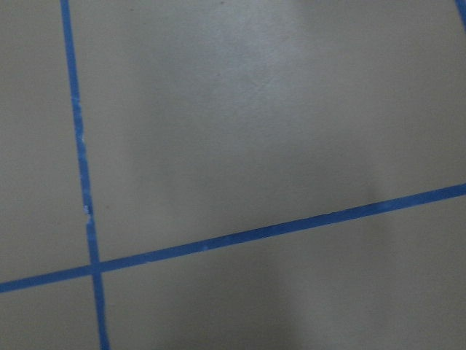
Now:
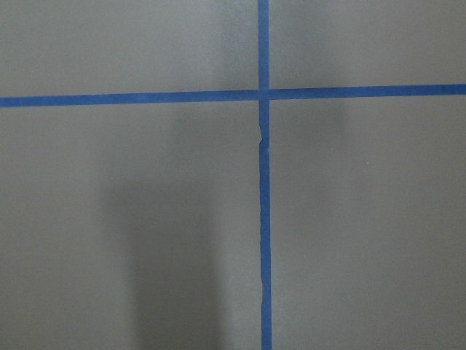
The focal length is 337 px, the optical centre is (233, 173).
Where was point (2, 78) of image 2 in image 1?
[225, 213]
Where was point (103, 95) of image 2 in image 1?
[338, 211]
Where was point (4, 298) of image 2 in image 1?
out of view
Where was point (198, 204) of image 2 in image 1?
out of view
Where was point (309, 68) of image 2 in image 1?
out of view
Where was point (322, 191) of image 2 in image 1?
out of view
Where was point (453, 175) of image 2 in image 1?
out of view
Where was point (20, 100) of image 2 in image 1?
[248, 234]
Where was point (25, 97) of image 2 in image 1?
[253, 229]
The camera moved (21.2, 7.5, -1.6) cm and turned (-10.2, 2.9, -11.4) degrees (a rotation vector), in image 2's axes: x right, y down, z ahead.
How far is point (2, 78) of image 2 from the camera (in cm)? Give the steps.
In image 1: (225, 213)
Lens distortion: small
Corrected for the turn = (225, 213) rotated by (10.2, -2.9, 11.4) degrees = (206, 149)
Parallax in x = 206 - 2 = 204 px
Pixels from centre = 206 - 233 = -27 px
Depth = (focal length * move right - pixels from centre * move ahead) / parallax = (337 * 21.2 - (-27) * (-1.6)) / 204 = (7144.4 - 43.2) / 204 = 7101.2 / 204 = 34.8 cm
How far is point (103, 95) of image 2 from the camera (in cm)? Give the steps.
In image 1: (338, 211)
Lens distortion: small
Corrected for the turn = (338, 211) rotated by (10.2, -2.9, 11.4) degrees = (315, 169)
Parallax in x = 315 - 103 = 212 px
Pixels from centre = 315 - 233 = 82 px
Depth = (focal length * move right - pixels from centre * move ahead) / parallax = (337 * 21.2 - 82 * (-1.6)) / 212 = (7144.4 - (-131.2)) / 212 = 7275.6 / 212 = 34.3 cm
